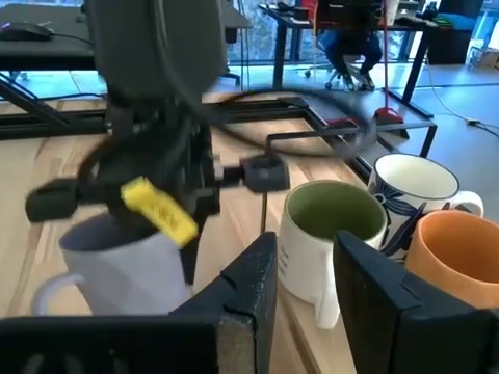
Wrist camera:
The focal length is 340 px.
Question: What horizontal-and-vertical displacement aligns the gripper with the orange mug seen at <466, 256>?
Answer: 169 millimeters right and 115 millimeters down should do it.

Question: am i left of the white blue-rimmed mug seen at <415, 186>
(Y/N)
Answer: Y

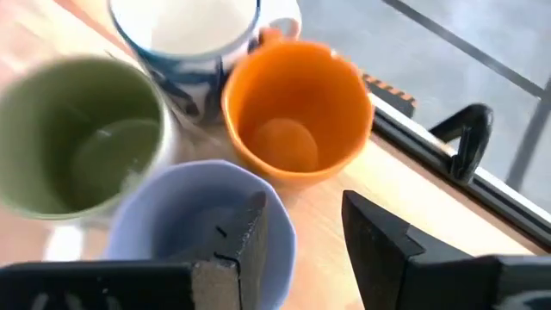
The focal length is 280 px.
Question: What horizontal-and-vertical displacement aligns the gripper with the white blue-rimmed mug seen at <190, 74>?
Answer: 63 millimeters left and 43 millimeters up should do it.

Question: am i left of the glossy blue-and-white patterned mug seen at <190, 37>
(Y/N)
Answer: N

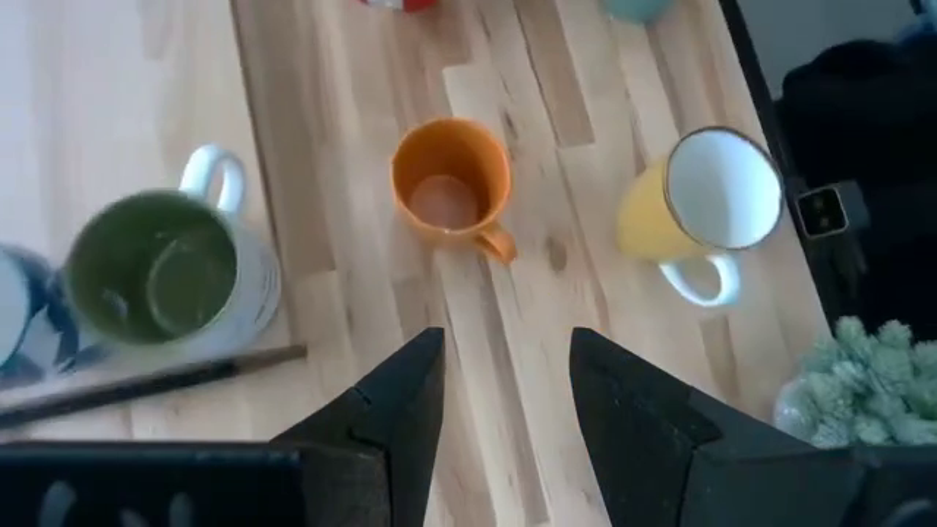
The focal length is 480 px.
Question: am i left of the orange mug
(Y/N)
Answer: N

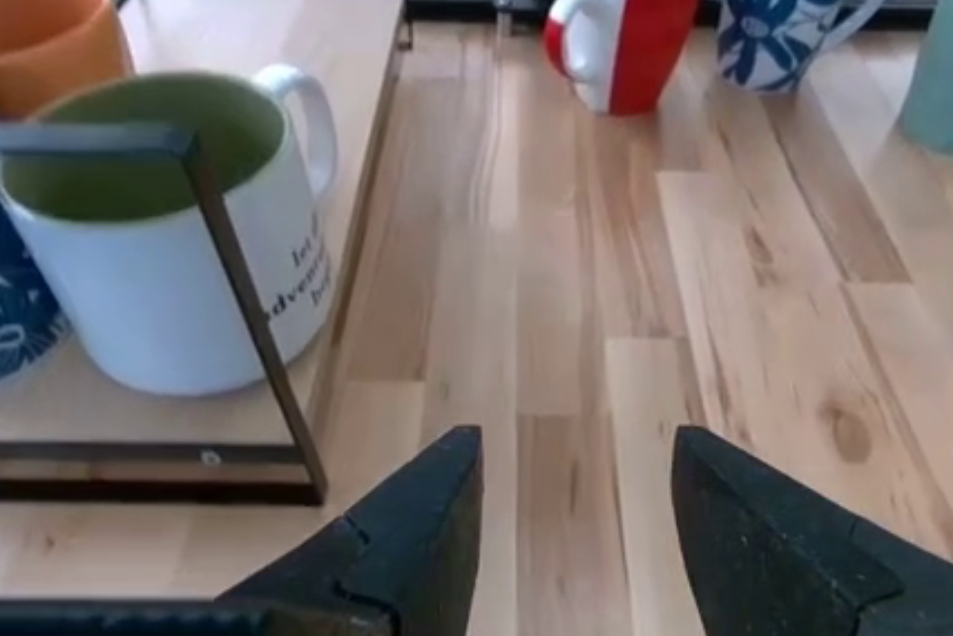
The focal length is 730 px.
Question: am i left of the orange mug seen at <30, 23>
(Y/N)
Answer: N

